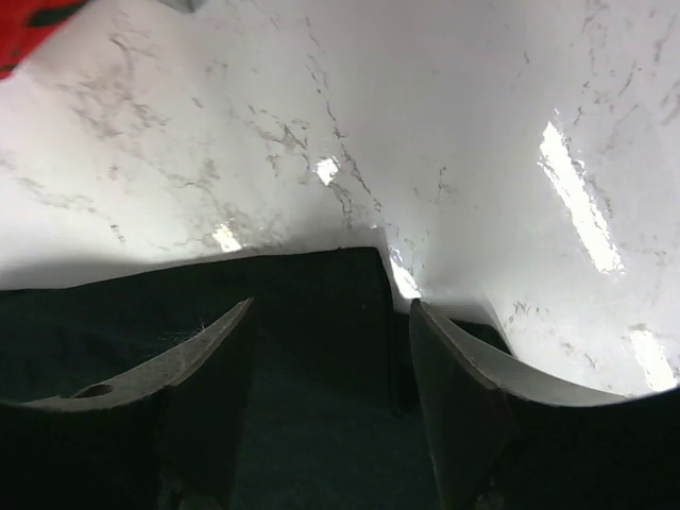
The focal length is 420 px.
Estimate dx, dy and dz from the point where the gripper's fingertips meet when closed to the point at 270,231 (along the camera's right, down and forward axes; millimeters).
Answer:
(-25, -31, 16)

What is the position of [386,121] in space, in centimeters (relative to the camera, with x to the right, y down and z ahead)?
(1.5, -4.3, 13.3)

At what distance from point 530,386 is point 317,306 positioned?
0.344 ft

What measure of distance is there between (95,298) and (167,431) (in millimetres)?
168

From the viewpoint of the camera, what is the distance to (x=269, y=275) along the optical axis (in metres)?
0.17

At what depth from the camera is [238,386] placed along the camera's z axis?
11.8 cm

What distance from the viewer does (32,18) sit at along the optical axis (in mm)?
103

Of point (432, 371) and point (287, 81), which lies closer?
point (432, 371)

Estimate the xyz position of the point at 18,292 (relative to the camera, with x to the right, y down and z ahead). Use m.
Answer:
(-0.178, 0.020, 0.228)

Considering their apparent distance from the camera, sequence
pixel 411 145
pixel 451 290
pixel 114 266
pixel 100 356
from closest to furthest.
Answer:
1. pixel 411 145
2. pixel 451 290
3. pixel 114 266
4. pixel 100 356

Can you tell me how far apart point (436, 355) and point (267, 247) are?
0.285ft

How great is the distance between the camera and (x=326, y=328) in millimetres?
174

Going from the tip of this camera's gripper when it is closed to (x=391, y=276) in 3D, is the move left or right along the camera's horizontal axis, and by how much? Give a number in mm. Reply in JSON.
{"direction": "right", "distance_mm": 23}

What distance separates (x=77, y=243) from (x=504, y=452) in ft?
0.68

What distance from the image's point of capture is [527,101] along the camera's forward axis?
11.9 cm

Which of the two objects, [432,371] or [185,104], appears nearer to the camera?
[432,371]

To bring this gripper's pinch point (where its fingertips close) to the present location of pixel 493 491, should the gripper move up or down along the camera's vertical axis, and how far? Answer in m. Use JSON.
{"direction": "down", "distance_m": 0.021}

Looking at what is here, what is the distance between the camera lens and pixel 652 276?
0.13 meters

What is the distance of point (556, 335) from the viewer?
0.15 meters

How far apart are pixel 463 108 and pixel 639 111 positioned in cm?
4.7

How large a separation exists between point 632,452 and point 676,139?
0.358ft

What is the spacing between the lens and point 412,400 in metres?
0.18

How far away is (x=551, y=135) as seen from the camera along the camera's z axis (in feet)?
0.40

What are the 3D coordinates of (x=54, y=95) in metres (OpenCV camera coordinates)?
(-0.112, -0.064, 0.162)

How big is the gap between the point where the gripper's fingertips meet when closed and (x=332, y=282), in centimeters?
1.9

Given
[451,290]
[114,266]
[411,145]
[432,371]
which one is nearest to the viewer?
[432,371]

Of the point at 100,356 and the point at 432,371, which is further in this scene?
the point at 100,356
